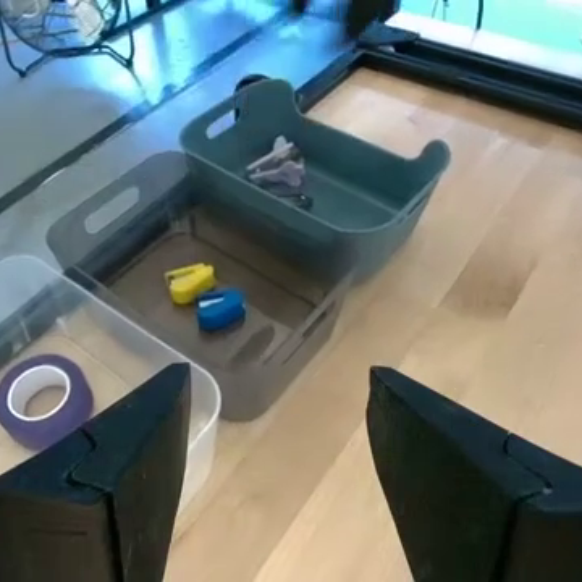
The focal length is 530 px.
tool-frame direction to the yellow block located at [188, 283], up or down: down
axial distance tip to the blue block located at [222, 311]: 278 mm
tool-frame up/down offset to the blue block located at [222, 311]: down 93 mm
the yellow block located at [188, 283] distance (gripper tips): 317 mm
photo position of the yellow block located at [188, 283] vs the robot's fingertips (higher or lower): higher
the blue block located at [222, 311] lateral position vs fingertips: left 16 mm
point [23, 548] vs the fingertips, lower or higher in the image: lower
